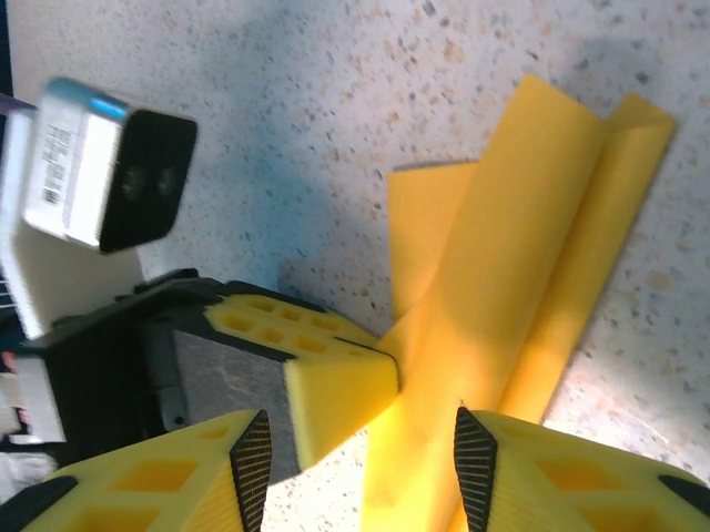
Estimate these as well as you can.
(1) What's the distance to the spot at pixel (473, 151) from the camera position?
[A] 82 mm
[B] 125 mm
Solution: B
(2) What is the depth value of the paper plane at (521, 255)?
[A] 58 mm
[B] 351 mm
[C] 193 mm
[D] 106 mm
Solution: D
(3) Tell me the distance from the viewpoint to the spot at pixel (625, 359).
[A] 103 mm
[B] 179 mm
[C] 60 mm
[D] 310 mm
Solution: A
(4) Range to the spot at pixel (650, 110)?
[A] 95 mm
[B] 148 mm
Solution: A
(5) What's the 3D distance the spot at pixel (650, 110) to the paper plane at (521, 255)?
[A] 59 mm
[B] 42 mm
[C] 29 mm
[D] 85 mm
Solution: B
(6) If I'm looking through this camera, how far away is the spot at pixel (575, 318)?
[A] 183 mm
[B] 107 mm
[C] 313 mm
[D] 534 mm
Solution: B
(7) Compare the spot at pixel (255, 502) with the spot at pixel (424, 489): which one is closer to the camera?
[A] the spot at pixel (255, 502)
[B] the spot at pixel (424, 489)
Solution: A
